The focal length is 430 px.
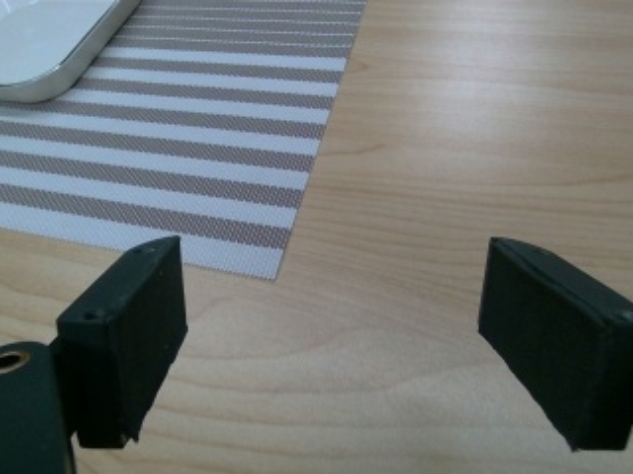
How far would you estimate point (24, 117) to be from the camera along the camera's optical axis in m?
0.255

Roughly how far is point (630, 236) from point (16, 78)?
0.360 metres

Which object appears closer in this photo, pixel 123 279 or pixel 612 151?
pixel 123 279

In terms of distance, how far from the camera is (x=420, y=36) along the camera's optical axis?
0.263 metres

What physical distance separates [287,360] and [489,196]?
0.373 feet

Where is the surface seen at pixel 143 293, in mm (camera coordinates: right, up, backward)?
(-30, -10, -73)

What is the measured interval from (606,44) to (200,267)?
0.821ft

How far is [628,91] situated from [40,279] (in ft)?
0.984

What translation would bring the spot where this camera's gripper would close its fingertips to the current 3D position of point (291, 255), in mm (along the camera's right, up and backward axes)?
(-15, -2, -74)

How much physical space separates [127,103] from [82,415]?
230 mm

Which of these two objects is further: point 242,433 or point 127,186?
point 127,186

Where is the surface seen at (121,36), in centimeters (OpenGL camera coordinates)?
(-13.7, 14.1, -29.4)

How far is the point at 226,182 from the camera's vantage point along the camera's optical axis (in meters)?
0.212

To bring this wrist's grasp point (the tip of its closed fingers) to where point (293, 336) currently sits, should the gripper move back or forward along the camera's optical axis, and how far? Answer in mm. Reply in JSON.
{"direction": "forward", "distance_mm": 54}

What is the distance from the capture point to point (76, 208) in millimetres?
211

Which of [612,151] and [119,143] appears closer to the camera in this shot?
[612,151]

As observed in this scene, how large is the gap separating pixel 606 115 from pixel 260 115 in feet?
0.572

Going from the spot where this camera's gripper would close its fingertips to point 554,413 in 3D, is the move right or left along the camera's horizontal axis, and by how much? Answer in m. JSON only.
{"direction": "right", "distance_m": 0.037}

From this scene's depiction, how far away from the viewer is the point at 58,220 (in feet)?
0.682

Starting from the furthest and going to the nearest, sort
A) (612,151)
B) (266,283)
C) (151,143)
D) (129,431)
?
(151,143) → (612,151) → (266,283) → (129,431)

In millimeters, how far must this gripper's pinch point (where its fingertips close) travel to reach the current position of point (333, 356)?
62

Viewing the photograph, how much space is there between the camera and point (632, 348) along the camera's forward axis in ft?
0.214

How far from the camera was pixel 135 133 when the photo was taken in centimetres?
23.8

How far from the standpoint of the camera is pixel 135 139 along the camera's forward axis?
0.235 meters

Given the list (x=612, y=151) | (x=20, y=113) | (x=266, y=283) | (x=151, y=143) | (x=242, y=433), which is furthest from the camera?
(x=20, y=113)

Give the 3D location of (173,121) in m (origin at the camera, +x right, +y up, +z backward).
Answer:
(-0.082, 0.066, -0.240)

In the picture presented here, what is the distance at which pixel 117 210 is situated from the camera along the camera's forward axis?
8.19 inches
